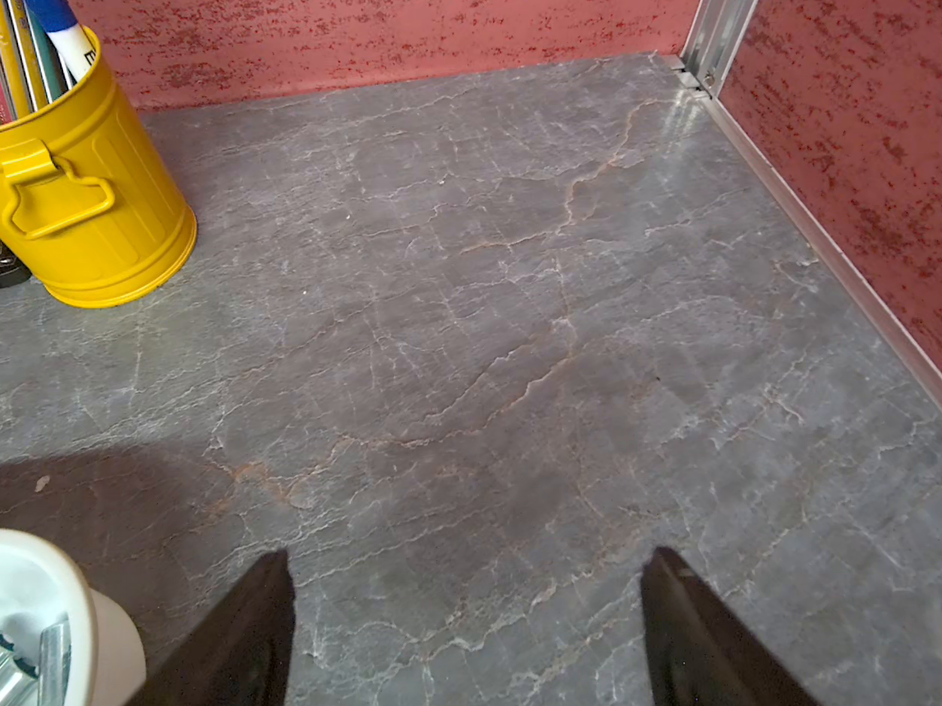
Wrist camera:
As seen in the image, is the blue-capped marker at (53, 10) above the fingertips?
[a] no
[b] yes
b

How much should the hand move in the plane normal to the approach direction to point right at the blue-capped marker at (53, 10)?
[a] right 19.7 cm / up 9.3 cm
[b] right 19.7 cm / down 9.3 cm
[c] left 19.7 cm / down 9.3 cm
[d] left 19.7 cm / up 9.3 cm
d

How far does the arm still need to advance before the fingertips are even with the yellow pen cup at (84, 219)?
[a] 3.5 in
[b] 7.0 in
b

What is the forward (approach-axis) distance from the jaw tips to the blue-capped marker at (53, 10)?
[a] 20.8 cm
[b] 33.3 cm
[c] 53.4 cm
a

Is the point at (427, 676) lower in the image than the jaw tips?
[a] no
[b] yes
b

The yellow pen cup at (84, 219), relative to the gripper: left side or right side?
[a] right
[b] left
b

